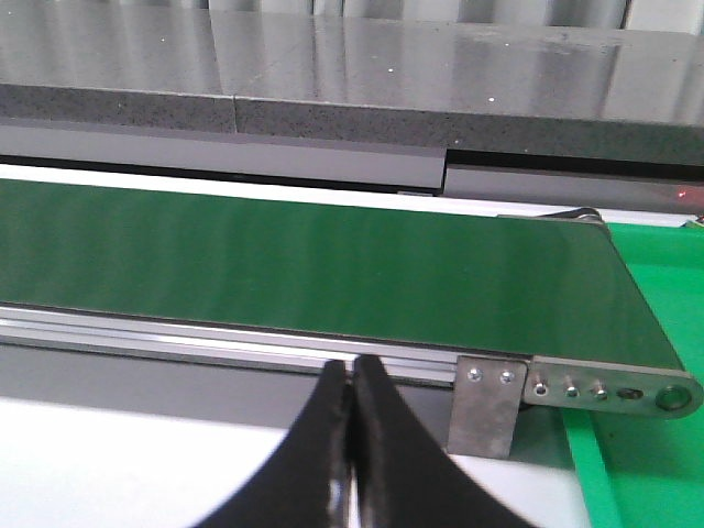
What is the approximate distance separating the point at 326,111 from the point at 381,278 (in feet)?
0.92

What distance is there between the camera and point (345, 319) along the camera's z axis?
291mm

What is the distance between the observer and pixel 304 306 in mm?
300

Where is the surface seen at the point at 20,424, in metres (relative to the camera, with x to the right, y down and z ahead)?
(-0.191, 0.100, 0.318)

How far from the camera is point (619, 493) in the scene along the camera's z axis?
0.28m

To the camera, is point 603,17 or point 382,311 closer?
point 382,311

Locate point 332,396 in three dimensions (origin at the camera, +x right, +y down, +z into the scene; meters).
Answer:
(-0.003, 0.025, 0.094)

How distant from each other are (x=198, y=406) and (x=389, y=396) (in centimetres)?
26.8

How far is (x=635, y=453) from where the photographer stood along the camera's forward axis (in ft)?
1.00

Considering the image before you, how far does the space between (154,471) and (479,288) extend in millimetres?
206

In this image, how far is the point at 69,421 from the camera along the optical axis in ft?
1.05

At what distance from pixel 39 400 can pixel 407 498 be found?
33.8cm

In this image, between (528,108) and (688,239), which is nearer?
(688,239)

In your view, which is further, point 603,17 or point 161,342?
point 603,17

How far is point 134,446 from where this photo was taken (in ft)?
1.01

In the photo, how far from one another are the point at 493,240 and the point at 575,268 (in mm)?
55

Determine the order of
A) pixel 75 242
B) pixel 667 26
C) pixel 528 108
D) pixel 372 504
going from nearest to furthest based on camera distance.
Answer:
pixel 372 504
pixel 75 242
pixel 528 108
pixel 667 26

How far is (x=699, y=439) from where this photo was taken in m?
0.31

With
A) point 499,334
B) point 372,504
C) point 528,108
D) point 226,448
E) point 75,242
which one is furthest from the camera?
point 528,108

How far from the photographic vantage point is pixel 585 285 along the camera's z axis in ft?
1.06

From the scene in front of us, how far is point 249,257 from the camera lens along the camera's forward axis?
0.34 m

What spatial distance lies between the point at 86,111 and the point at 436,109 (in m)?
0.37

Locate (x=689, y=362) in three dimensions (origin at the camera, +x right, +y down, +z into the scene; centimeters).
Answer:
(23.3, 7.6, 37.4)
